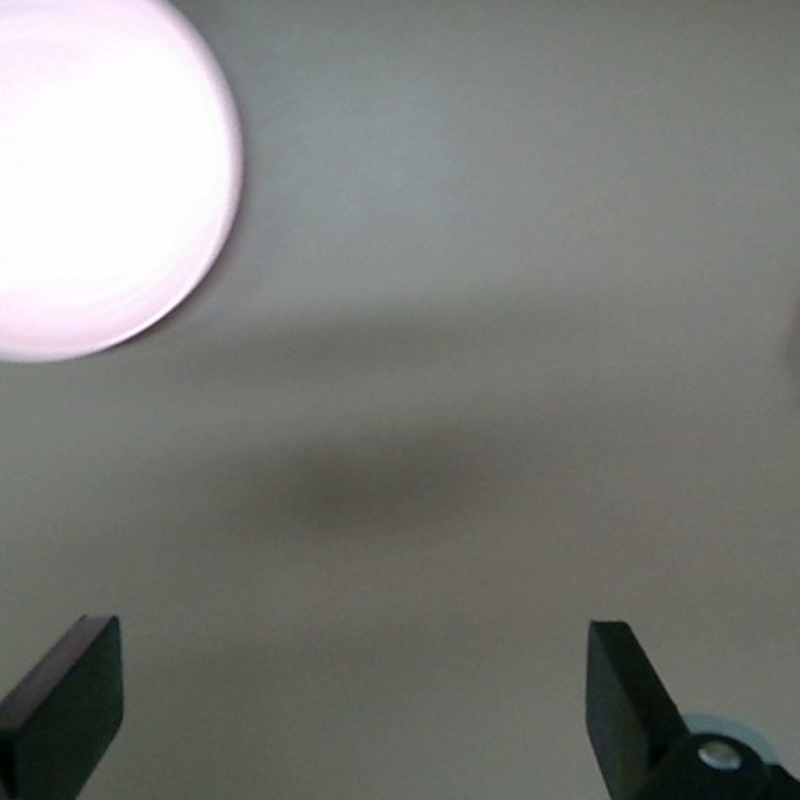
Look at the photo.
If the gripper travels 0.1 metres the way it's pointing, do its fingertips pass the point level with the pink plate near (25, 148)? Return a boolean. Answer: False
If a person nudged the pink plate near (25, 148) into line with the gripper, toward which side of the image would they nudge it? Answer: Right
